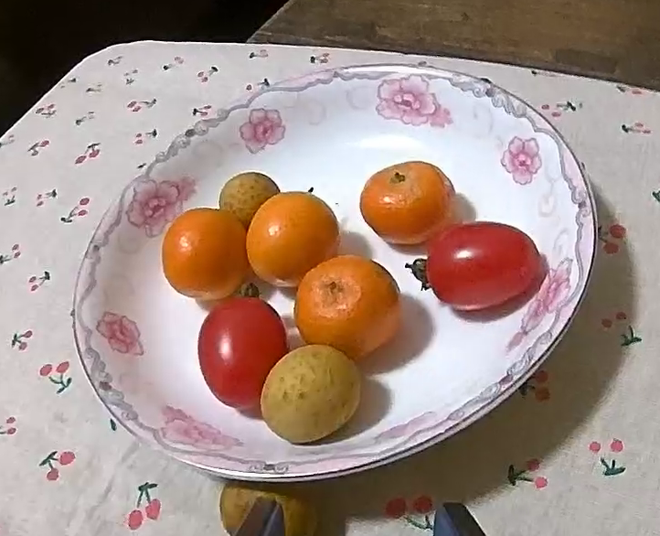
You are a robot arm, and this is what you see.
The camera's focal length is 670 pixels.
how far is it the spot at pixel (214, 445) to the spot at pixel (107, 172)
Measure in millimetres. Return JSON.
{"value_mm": 208}

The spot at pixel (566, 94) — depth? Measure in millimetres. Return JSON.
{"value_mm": 289}

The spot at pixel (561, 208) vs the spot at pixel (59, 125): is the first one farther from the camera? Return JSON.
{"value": false}

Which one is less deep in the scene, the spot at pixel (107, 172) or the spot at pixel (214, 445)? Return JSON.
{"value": "spot at pixel (214, 445)"}

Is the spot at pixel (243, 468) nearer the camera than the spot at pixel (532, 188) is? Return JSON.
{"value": true}

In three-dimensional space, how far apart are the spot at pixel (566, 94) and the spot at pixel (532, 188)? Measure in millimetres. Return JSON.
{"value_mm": 76}

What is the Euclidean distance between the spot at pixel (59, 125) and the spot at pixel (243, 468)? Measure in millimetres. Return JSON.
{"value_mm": 303}

